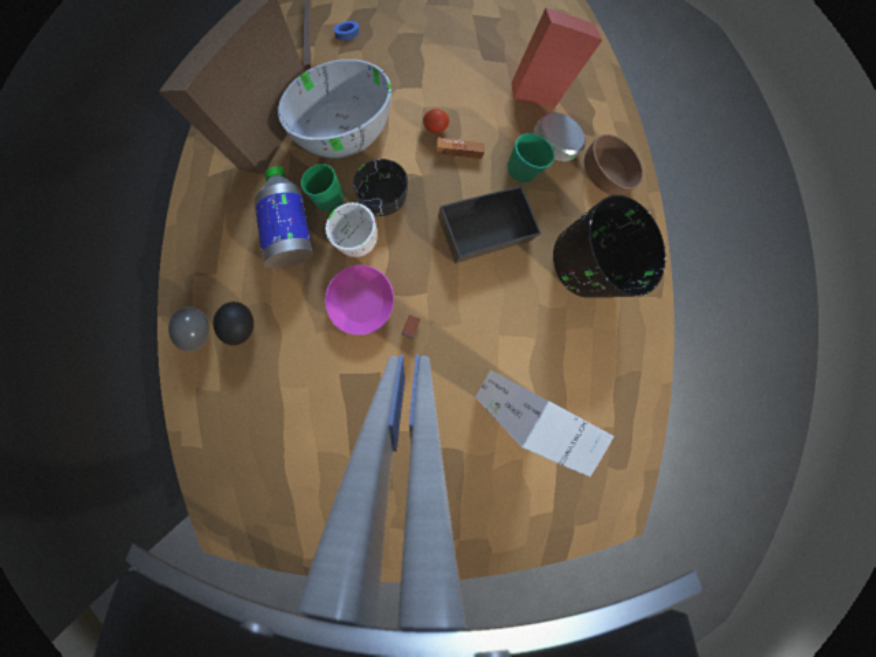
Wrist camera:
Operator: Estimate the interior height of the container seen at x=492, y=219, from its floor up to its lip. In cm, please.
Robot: 3.7
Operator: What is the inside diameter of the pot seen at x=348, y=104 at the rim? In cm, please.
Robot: 15.2
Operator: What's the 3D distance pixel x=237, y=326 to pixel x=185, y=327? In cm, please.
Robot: 8.8
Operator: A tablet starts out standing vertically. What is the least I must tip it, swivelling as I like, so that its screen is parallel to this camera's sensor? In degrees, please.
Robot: 85
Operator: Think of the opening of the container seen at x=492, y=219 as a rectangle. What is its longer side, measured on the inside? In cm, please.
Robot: 11.4
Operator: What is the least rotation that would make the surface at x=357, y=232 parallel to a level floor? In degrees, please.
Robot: 0
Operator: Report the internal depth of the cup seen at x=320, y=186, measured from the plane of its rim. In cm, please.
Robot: 6.1
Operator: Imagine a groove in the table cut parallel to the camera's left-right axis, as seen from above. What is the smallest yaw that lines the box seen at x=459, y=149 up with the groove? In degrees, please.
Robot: 3
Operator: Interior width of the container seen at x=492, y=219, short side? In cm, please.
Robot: 6.8
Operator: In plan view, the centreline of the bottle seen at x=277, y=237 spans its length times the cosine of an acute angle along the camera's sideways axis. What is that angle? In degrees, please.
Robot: 74
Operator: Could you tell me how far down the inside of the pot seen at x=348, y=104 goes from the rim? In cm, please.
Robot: 7.6
